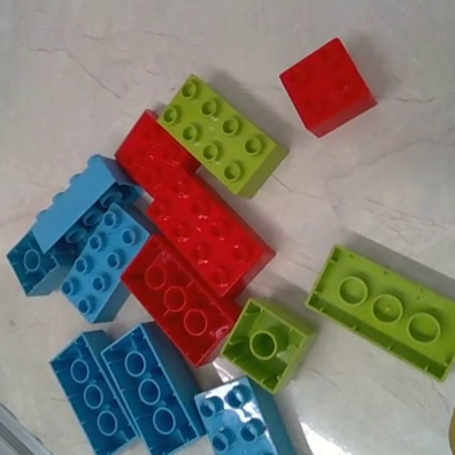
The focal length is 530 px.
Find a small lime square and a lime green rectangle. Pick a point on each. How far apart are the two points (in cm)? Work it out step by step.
Small lime square: pixel (269, 342), depth ≈ 24.9 cm
Lime green rectangle: pixel (223, 136), depth ≈ 26.2 cm
Offset in the image plane ≈ 10.2 cm
Depth offset = 26.2 - 24.9 = 1.3 cm
Total distance = √(offset in the image plane² + depth offset²) = √(10.2² + 1.3²) = 10.3 cm
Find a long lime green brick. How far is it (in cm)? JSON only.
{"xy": [392, 312], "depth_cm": 22.6}
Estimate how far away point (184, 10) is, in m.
0.30
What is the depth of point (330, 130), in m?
0.25
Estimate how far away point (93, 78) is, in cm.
33.3
